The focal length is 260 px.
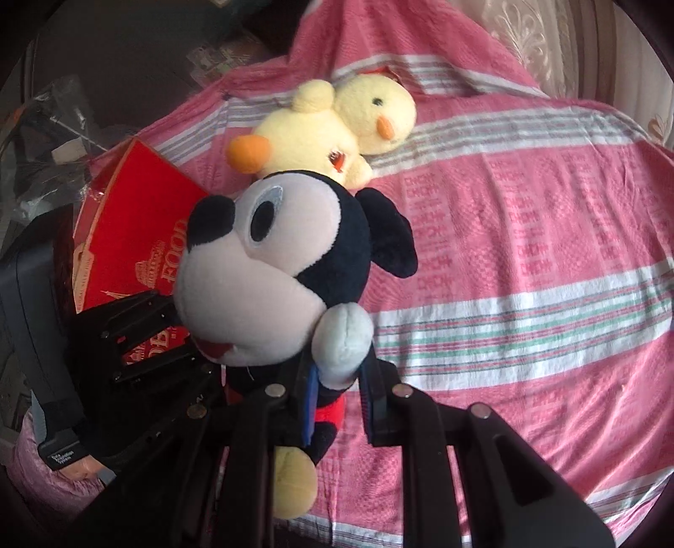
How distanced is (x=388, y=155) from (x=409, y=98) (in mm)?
86

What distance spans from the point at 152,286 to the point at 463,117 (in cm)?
54.0

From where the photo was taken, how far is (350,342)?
9.3 cm

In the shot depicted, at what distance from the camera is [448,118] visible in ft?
0.938

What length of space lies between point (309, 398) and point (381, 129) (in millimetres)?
268

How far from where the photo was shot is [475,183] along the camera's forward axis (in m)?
0.245

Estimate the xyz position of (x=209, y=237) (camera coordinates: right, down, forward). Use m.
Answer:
(-0.051, -0.015, 0.093)

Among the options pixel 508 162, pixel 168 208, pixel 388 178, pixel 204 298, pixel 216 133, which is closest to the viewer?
pixel 204 298

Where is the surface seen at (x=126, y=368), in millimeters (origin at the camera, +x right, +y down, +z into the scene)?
(-104, 45, 89)

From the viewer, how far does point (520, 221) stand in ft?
0.698

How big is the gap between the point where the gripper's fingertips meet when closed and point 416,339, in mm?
126

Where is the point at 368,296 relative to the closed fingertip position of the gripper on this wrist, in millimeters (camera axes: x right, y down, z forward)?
(31, -14, 140)

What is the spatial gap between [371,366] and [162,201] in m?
0.443

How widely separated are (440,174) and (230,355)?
280mm

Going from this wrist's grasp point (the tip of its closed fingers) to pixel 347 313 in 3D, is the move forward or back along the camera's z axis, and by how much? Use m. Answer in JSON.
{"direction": "back", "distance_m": 0.031}

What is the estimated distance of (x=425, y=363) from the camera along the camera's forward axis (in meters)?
0.219

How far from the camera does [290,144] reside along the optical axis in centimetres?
24.9

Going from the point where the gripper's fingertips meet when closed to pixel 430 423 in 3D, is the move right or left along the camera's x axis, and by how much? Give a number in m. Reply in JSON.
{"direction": "right", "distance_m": 0.025}

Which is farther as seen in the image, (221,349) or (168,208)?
(168,208)

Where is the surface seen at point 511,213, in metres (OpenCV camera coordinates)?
(0.176, -0.063, 0.216)

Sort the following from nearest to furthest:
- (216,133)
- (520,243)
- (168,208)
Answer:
(520,243) < (168,208) < (216,133)

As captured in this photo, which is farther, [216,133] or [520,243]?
[216,133]

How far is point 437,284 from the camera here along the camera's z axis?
9.30 inches

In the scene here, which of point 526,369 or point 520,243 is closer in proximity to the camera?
point 526,369

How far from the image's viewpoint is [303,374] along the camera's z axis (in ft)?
0.290

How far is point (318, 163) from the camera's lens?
0.266m

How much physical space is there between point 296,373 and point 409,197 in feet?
0.818
